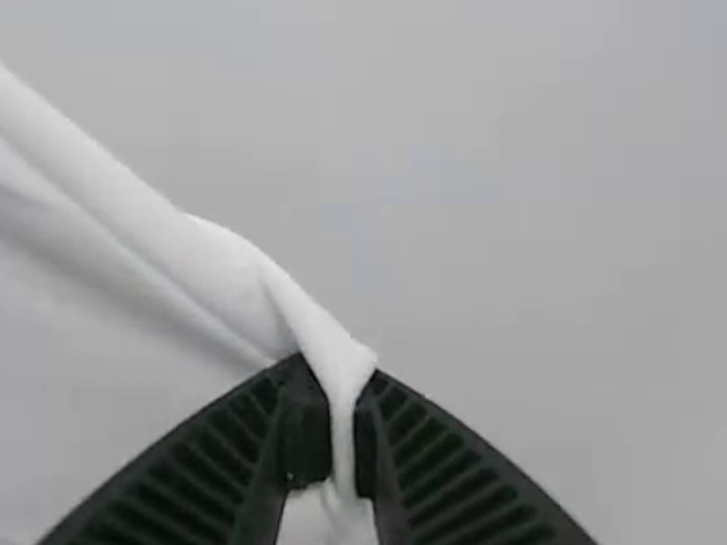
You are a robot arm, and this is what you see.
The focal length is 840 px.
The photo places the surface at (572, 317) at a depth of 40 cm.
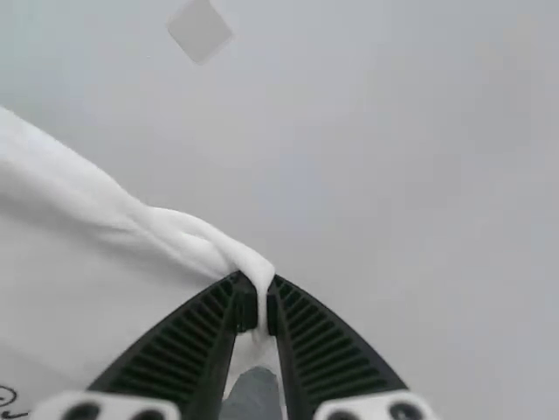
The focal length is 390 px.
The photo places the surface at (380, 200) at a depth of 42 cm.
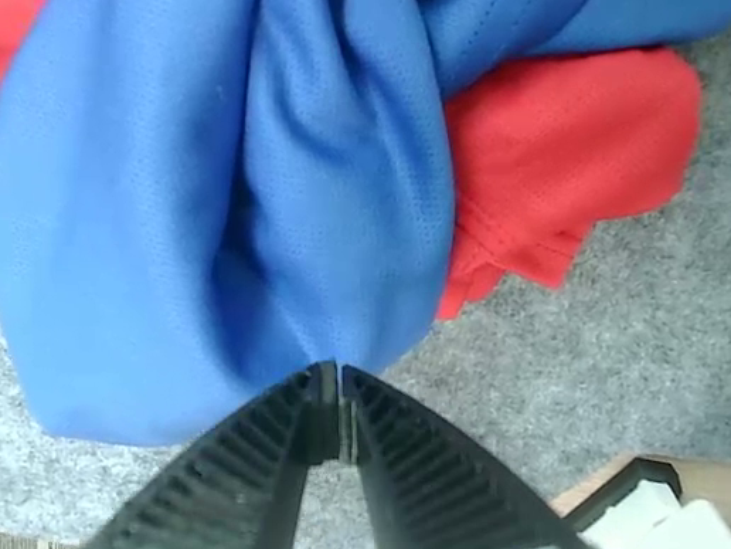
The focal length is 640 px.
The photo places the surface at (29, 36) at a depth of 14 cm.
